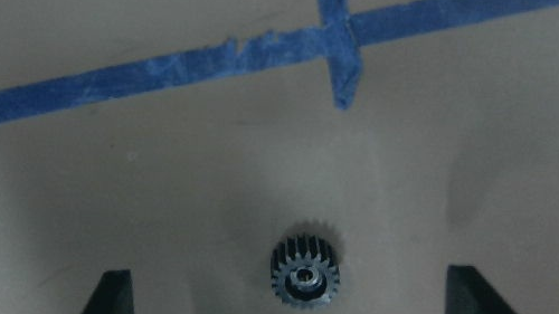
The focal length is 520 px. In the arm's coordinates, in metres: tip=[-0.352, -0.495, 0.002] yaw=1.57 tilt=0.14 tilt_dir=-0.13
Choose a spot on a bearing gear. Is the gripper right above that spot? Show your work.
Bearing gear: at (303, 264)
Where the gripper would land: (285, 271)
Gap right in the image: about 0.006 m
Gap up in the image: about 0.003 m
Image right, in the arm's axes = (cos(yaw), sin(yaw)) = (cos(1.57), sin(1.57)) = (0.001, 1.000)
Image up, in the arm's axes = (-sin(yaw), cos(yaw)) = (-1.000, 0.001)
Move = gap right * image right + gap up * image up = 0.006 * (0.001, 1.000) + 0.003 * (-1.000, 0.001) = (-0.003, 0.006) m
Goal = tip + move = (-0.352, -0.495) + (-0.003, 0.006) = (-0.355, -0.489) m
Length of the move = sqrt((-0.003)^2 + 0.006^2) = 0.007 m
Lined up (within 0.02 m)? 0.007 < 0.02, so yes
